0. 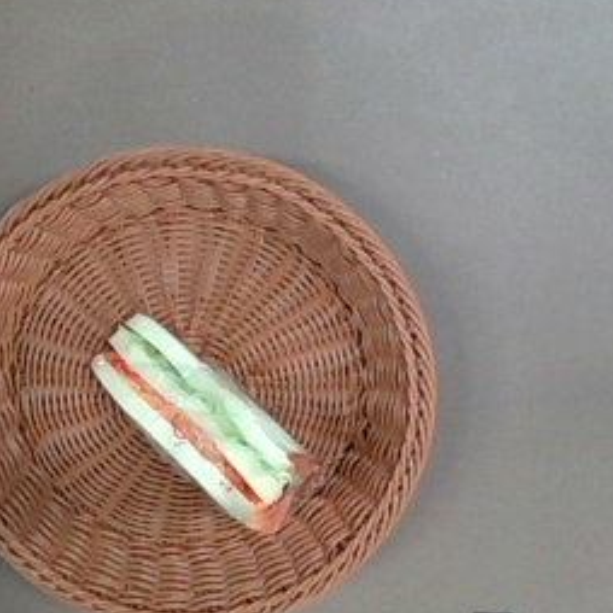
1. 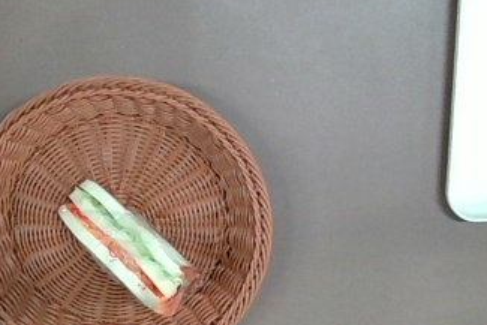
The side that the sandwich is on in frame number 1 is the left.
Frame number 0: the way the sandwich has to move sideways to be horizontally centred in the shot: right.
